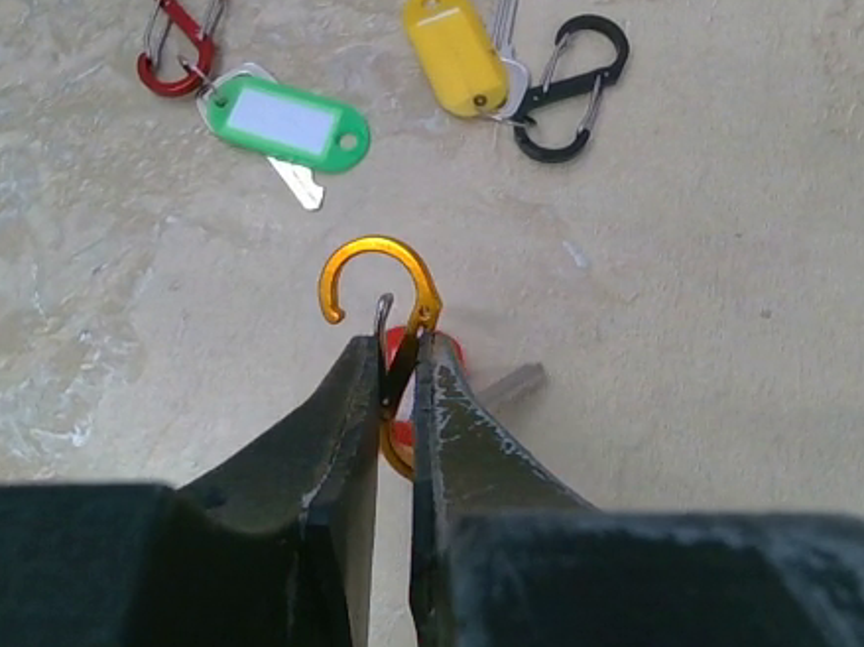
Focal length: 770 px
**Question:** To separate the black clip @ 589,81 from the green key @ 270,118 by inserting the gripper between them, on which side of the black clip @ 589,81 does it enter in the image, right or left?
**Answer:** left

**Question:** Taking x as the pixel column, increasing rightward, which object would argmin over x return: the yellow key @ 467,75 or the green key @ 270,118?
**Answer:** the green key

